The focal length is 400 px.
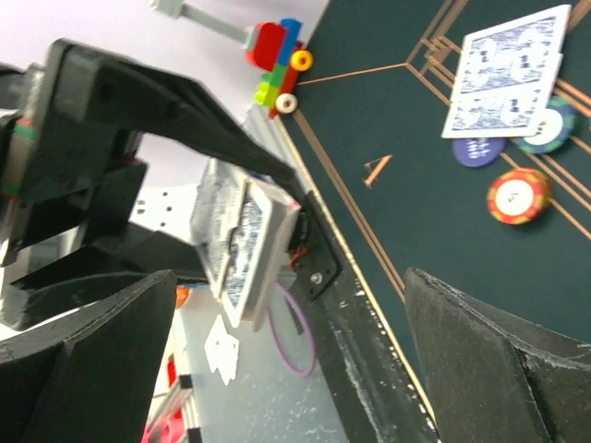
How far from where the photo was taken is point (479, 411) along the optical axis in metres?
0.089

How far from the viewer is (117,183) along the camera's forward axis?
0.679ft

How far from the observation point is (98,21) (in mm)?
554

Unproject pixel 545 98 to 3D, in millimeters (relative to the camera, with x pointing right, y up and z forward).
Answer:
(184, 91, 296)

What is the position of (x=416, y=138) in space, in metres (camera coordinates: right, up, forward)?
(0.121, 0.083, 0.407)

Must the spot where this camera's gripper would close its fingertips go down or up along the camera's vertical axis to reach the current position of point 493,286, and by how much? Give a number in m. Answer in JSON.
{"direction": "down", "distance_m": 0.024}

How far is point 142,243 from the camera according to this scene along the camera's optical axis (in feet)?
0.733

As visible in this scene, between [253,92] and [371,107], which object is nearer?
[371,107]

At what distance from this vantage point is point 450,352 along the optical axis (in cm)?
10.4

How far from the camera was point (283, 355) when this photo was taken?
1.794ft

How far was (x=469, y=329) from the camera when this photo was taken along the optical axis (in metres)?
0.094

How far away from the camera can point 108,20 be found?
55.8cm

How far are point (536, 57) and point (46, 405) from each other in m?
0.367

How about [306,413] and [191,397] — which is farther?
[191,397]

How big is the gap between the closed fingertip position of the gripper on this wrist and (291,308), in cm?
41.0

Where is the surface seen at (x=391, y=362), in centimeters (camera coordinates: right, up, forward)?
(9.5, -14.1, 39.9)

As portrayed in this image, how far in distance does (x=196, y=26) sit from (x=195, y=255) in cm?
48.7

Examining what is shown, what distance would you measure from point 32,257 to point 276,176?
0.126 meters

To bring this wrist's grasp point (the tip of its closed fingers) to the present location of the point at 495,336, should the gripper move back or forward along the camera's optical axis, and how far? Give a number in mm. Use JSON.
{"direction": "back", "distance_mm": 64}

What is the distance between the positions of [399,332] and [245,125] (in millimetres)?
497

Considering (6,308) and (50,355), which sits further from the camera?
(6,308)

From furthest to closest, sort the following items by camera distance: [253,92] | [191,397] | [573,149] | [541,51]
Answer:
[191,397] → [253,92] → [541,51] → [573,149]

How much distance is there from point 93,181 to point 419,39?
14.43 inches

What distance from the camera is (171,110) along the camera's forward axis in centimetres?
16.9

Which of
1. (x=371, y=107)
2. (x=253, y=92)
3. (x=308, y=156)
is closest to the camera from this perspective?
(x=371, y=107)

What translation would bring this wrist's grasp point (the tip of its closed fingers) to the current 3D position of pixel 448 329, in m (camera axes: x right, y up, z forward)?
(0.044, -0.001, -0.042)

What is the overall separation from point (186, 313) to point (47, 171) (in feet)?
2.583
